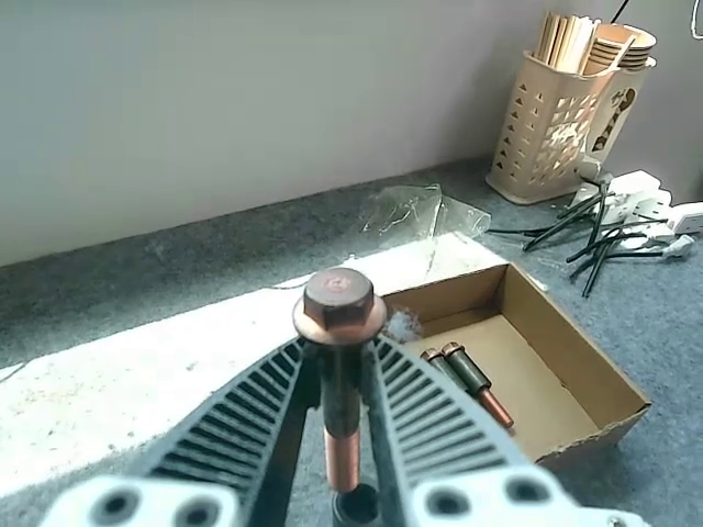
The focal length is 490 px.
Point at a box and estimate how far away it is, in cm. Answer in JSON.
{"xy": [569, 400], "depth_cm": 38.5}
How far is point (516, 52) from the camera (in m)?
0.594
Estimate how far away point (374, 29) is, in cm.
48.1
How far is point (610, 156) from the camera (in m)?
0.805
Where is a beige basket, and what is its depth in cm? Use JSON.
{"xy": [553, 104], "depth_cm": 52.0}
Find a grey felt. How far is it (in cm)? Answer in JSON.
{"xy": [62, 301], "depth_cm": 41.4}
